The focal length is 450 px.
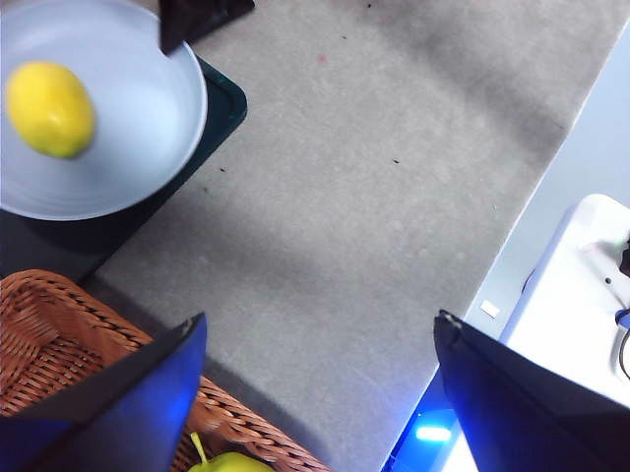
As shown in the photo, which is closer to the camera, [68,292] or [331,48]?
[68,292]

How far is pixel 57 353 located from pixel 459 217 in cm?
35.8

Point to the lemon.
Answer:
[49,109]

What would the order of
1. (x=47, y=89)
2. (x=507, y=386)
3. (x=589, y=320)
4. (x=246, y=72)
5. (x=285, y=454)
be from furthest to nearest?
1. (x=246, y=72)
2. (x=589, y=320)
3. (x=47, y=89)
4. (x=285, y=454)
5. (x=507, y=386)

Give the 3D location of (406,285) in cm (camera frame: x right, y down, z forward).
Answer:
(7.5, 4.4, 39.9)

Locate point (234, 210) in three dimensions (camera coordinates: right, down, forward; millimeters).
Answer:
(-79, -23, 403)

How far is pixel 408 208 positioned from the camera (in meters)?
0.42

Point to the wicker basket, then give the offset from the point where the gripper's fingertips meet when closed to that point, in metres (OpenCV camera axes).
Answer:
[59,335], offset (-0.202, 0.050, 0.214)

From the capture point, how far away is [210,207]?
40.1cm

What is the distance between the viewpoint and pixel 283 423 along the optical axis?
35.4 cm

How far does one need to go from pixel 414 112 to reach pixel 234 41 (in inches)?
7.78

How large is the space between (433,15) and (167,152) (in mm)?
325

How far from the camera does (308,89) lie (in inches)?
17.76

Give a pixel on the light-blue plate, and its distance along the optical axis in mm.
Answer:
(149,118), 414 mm

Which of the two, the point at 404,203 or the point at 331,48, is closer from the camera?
the point at 404,203

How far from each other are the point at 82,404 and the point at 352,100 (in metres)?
0.42

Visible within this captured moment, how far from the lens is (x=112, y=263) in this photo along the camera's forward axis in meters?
0.38

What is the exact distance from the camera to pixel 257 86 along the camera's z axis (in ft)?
1.46

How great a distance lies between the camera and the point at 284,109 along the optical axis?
1.448ft

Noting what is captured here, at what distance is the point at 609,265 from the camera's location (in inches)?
16.47
